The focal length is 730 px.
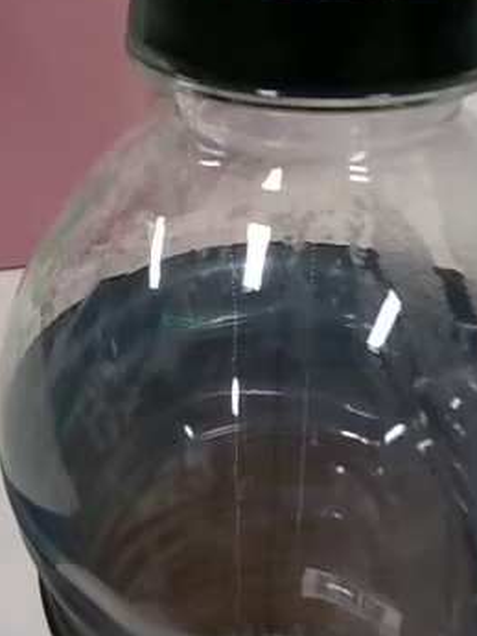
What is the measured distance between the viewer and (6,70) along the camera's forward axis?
27.0 cm

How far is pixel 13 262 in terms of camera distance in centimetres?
31.9

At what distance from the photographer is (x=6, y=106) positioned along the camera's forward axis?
278 millimetres

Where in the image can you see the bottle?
(314, 417)

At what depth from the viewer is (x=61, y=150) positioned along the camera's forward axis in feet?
0.98

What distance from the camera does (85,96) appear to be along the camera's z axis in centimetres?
29.5

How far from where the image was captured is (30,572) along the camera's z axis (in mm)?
201
